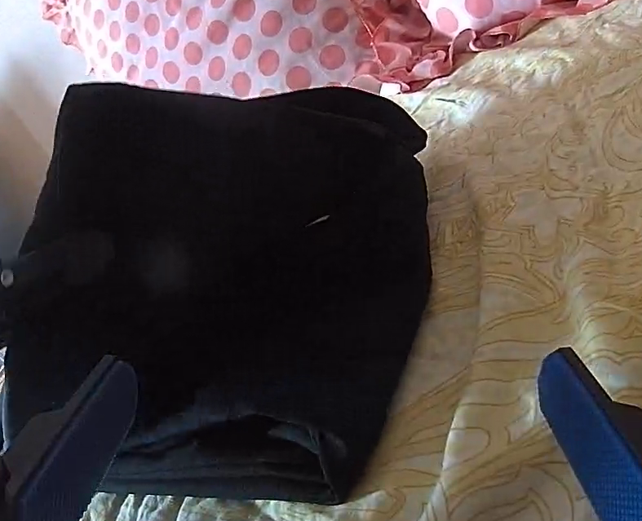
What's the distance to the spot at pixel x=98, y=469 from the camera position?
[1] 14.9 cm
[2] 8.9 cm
[2]

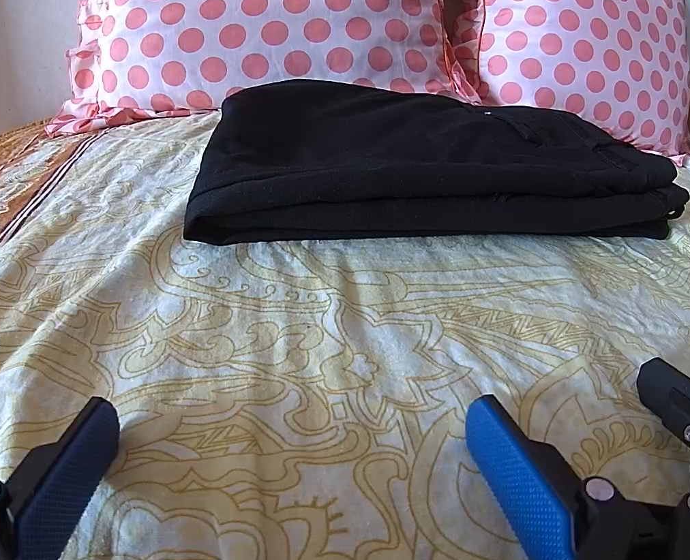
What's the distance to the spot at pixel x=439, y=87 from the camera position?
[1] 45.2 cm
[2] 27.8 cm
[1]

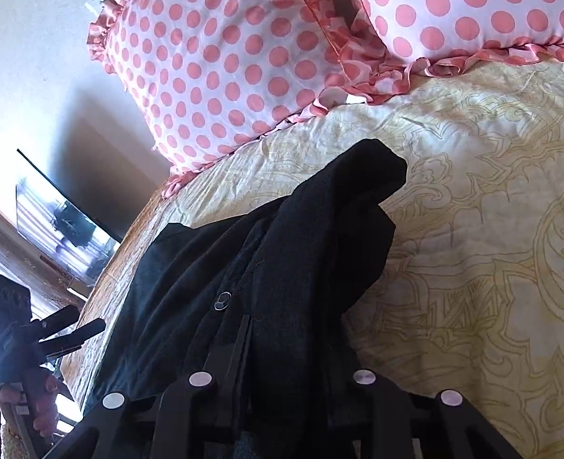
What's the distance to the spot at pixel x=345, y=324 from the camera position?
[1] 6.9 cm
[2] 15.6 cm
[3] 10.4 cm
[2]

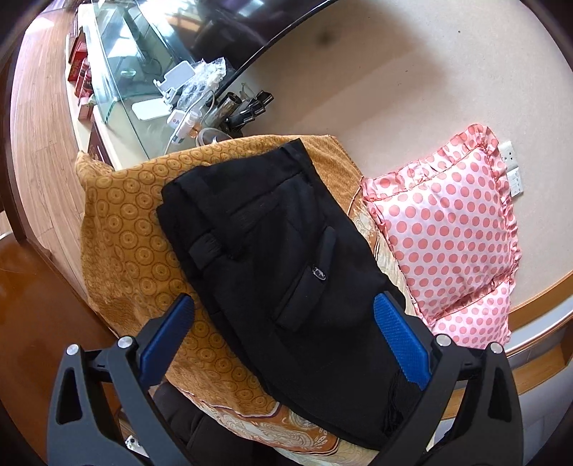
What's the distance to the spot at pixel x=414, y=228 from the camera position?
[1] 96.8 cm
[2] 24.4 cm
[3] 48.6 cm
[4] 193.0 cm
[3]

